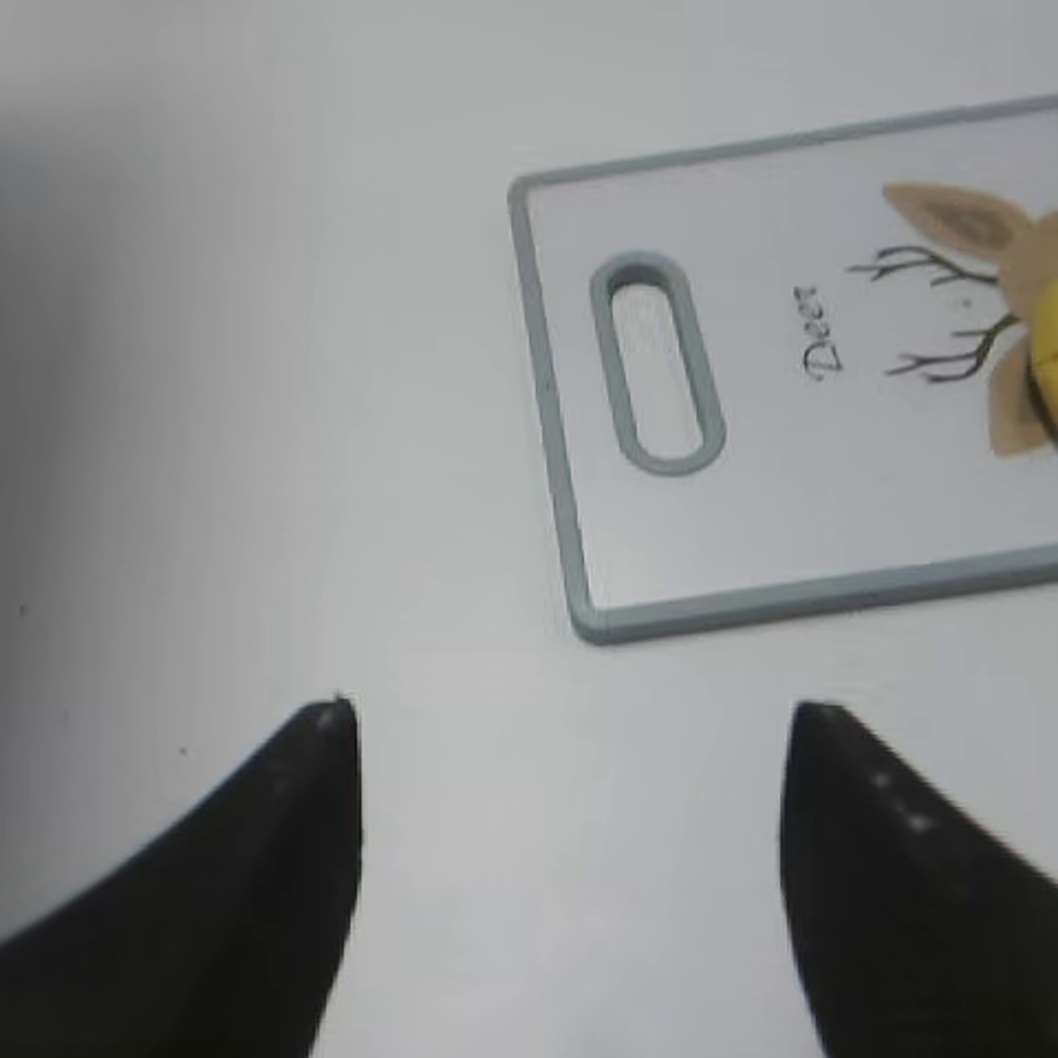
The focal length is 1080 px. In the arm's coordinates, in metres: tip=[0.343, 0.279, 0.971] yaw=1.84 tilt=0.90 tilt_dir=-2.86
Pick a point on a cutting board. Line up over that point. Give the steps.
Cutting board: pixel (721, 598)
Where the gripper would land: (569, 1007)
Offset right in the image ≈ 0.051 m
Offset up in the image ≈ 0.122 m
Image right, in the arm's axes = (cos(yaw), sin(yaw)) = (cos(1.84), sin(1.84)) = (-0.266, 0.964)
Image up, in the arm's axes = (-sin(yaw), cos(yaw)) = (-0.964, -0.266)
Move = offset right * image right + offset up * image up = 0.051 * (-0.266, 0.964) + 0.122 * (-0.964, -0.266) = (-0.131, 0.017) m
Target = tip + move = (0.343, 0.279) + (-0.131, 0.017) = (0.212, 0.296) m
Length of the move = sqrt((-0.131)^2 + 0.017^2) = 0.132 m
Lined up to begin with (within 0.02 m)? 0.132 >= 0.02, so no
